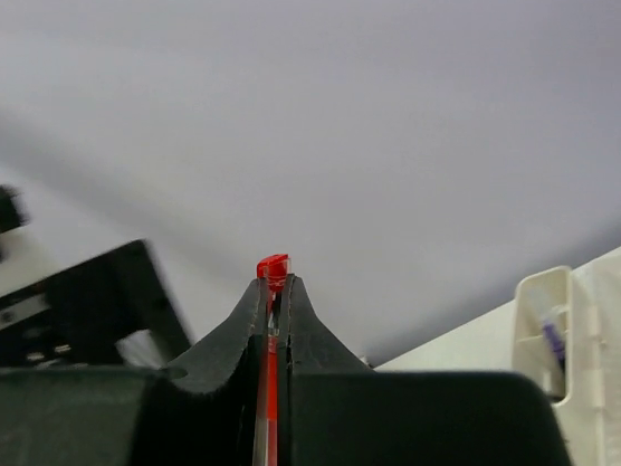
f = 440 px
How far does the point at 275,56 lie from the point of view of this shot? Reply in plain English. That's 0.487 m.
Find the distance between the point at 275,56 and the point at 244,58. Reply in plain English. I'd say 0.036 m.
At what distance from the camera does the point at 24,200 appear? Reply in plain English. I'd say 0.617 m.
Find the real distance, not the image one, between the point at 579,241 and the point at 112,150. Reply in plain English. approx 0.604 m
